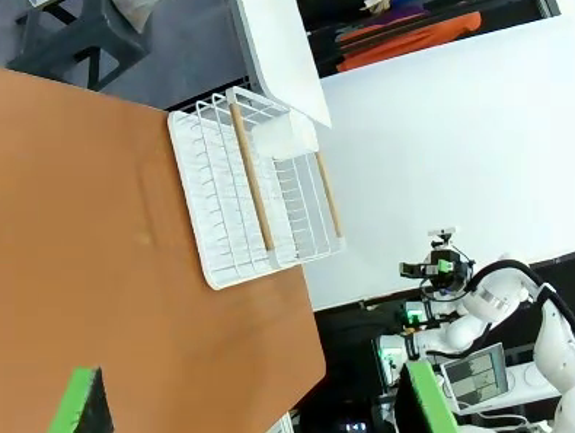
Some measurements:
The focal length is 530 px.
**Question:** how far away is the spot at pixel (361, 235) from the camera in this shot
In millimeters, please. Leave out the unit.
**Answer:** 2353

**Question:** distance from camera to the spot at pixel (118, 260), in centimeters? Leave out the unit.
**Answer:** 63.2

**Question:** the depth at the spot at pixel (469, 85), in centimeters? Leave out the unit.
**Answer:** 221.6

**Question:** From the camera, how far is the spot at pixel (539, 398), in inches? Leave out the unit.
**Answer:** 119.1

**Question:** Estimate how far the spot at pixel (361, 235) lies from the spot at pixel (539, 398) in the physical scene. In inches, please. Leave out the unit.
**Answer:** 72.0

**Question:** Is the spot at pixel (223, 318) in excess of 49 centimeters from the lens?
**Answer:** Yes

